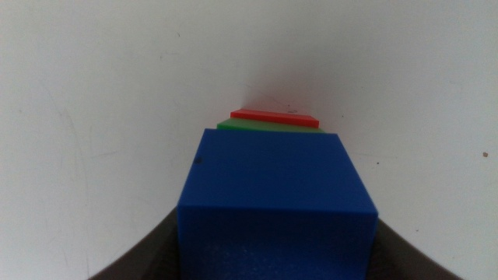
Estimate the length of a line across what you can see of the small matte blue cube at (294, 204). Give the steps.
True span ≈ 5.3 cm
Opposite edges: (178, 204), (373, 204)
Span in the image = 373 - 178 = 195 px
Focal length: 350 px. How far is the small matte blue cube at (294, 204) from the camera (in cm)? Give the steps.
Depth = focal length * true span / span in the image = 350 * 5.3 / 195 = 9.5 cm
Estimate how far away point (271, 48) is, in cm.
23.9
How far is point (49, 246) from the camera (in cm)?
26.4
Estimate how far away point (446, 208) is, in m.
0.240
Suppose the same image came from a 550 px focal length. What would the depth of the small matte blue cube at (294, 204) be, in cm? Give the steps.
Depth = focal length * true span / span in the image = 550 * 5.3 / 195 = 14.9 cm
